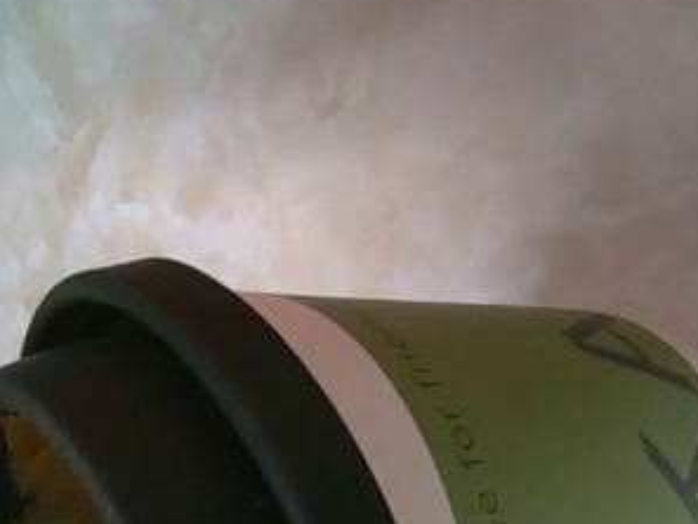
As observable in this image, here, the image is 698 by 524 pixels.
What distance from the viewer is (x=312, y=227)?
0.261 m

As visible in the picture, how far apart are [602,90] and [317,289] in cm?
10.2

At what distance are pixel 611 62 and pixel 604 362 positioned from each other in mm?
75

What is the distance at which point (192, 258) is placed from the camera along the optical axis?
1.007ft

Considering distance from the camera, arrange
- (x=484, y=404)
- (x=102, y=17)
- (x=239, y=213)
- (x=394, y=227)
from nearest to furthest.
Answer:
(x=484, y=404), (x=394, y=227), (x=239, y=213), (x=102, y=17)

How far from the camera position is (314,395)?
96mm

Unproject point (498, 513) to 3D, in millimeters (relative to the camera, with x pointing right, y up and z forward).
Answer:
(17, -29, 103)

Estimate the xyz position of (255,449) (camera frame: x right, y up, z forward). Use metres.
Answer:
(-0.009, -0.018, 0.090)

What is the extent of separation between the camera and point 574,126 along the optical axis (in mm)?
196

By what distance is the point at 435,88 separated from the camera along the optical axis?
8.87 inches

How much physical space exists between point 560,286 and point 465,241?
2.8cm

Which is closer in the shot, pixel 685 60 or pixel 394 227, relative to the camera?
pixel 685 60

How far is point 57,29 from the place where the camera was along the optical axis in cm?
36.7

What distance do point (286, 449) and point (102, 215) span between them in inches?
10.84

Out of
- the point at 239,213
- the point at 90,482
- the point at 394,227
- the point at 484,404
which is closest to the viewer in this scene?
the point at 90,482

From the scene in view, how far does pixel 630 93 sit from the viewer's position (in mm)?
186

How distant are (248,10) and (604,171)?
130mm

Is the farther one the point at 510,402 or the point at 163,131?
the point at 163,131

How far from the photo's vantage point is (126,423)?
0.097 metres

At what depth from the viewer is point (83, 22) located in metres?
0.351

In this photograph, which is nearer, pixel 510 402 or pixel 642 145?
pixel 510 402

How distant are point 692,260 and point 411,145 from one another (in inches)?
3.15

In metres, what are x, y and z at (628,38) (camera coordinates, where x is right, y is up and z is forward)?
(0.055, 0.044, 0.187)
